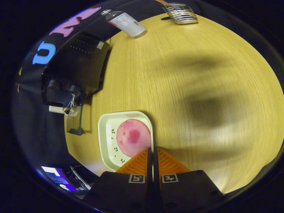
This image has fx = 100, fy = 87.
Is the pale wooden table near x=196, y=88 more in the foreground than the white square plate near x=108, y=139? yes
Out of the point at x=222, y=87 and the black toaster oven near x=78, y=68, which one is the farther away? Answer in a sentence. The more distant is the black toaster oven near x=78, y=68.
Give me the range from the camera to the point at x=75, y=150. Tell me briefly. 40.8 centimetres or so.
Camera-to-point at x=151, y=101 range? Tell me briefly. 16.7 centimetres or so.
